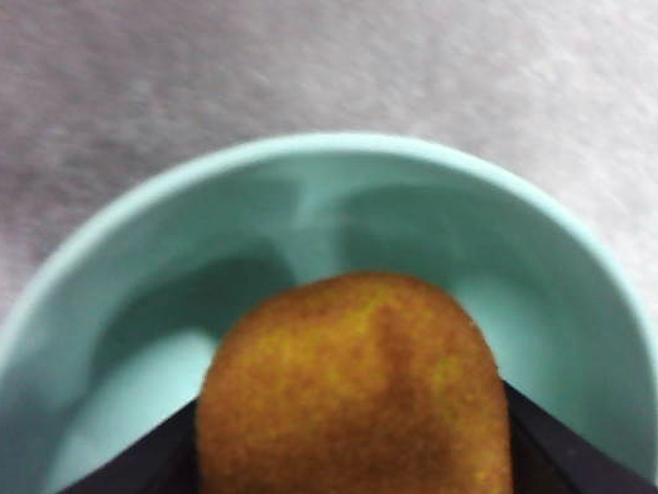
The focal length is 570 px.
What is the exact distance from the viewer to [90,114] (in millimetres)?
141

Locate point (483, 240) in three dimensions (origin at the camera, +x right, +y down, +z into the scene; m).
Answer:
(0.038, -0.002, 0.139)

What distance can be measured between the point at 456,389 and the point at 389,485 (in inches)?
0.70

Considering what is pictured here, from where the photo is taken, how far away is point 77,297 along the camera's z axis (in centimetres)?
11.6

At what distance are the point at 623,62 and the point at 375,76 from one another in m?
0.06

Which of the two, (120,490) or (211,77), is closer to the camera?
(120,490)

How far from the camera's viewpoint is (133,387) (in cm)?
13.9

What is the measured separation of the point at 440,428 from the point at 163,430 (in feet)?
0.15

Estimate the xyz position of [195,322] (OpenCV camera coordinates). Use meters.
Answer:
(-0.033, 0.019, 0.142)

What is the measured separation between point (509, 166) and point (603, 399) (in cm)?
6.5

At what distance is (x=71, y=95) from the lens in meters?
0.14

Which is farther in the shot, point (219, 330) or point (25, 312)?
point (219, 330)

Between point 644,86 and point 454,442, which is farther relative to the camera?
point 644,86

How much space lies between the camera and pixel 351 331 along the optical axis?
0.09 m

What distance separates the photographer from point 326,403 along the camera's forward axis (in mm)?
87

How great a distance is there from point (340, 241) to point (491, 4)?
0.228ft

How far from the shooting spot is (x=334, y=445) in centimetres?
8.6

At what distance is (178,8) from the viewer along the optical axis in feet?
0.45

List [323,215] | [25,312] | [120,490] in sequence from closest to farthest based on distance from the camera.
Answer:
[120,490] → [25,312] → [323,215]

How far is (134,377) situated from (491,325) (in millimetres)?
89

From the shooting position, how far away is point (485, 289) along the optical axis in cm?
14.5

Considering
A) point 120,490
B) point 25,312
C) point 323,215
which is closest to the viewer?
point 120,490

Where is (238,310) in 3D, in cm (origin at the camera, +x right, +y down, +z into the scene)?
(-2.3, 1.6, 14.5)
